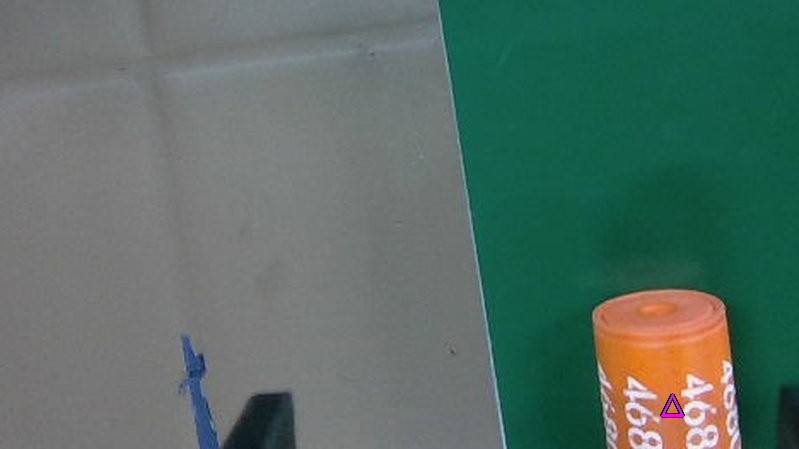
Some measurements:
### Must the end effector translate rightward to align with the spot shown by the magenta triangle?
yes

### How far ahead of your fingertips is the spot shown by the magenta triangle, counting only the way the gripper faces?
roughly 7.0 centimeters

